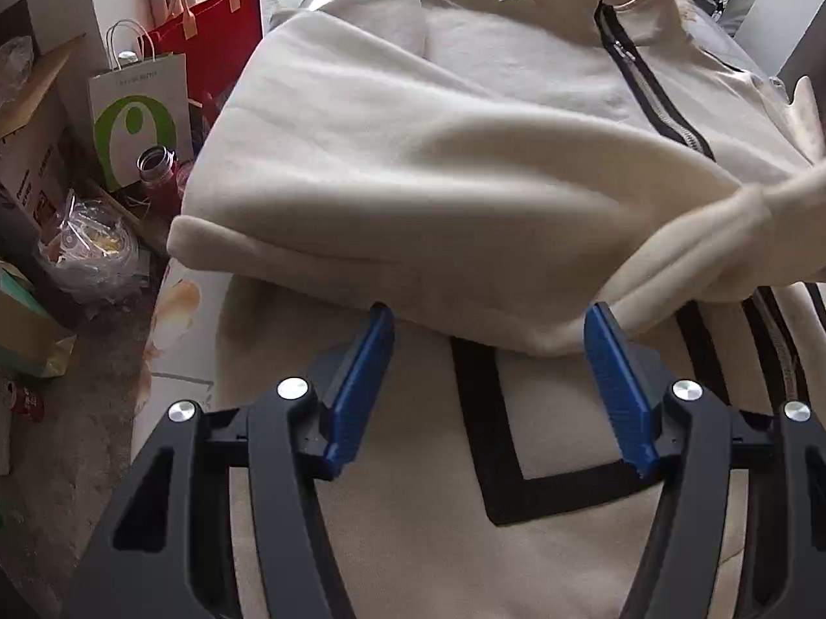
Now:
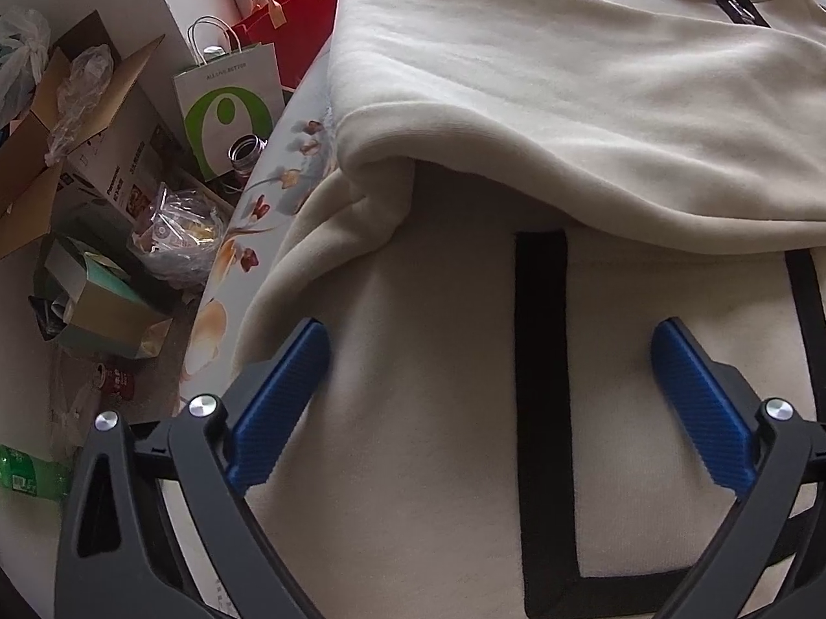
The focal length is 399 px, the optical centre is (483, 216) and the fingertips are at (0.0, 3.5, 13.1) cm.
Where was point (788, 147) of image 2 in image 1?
[656, 175]
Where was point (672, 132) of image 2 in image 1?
[558, 161]
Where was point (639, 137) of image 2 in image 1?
[532, 164]
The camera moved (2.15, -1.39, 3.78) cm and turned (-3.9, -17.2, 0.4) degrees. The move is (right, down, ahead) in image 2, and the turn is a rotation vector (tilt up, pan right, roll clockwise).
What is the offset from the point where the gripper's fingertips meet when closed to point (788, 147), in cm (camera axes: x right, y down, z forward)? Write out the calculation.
Same point in image 1: (656, 175)
Lens distortion: too large to triangulate
Estimated depth ≈ 14.0 cm
Right of the camera ≈ 13.8 cm
Down from the camera ≈ -3.1 cm
Offset = (right, down, depth) − fingertips = (13.8, -3.1, 14.0) − (0.0, 3.5, 13.1) = (13.8, -6.6, 0.9) cm
Between the fingers? no
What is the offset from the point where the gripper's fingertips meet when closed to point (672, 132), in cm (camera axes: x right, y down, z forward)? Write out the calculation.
Same point in image 1: (558, 161)
Lens distortion: too large to triangulate
Estimated depth ≈ 14.2 cm
Right of the camera ≈ 7.4 cm
Down from the camera ≈ -3.3 cm
Offset = (right, down, depth) − fingertips = (7.4, -3.3, 14.2) − (0.0, 3.5, 13.1) = (7.4, -6.8, 1.1) cm
Between the fingers? no
